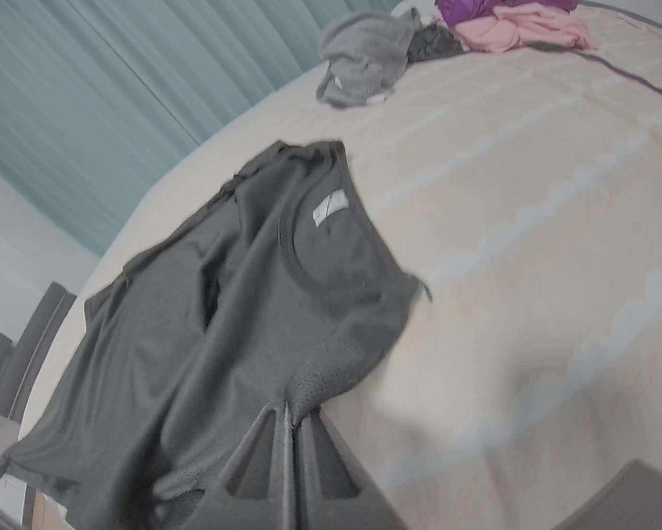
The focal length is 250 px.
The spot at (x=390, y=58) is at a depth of 343mm.
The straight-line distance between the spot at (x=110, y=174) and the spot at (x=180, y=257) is 1839mm.
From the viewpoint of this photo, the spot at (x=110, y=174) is 1304mm away.
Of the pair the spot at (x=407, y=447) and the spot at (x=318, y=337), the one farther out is the spot at (x=318, y=337).
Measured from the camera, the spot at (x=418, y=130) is 222mm away.
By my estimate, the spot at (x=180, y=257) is 285mm from the camera.
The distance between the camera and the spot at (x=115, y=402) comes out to 167mm.
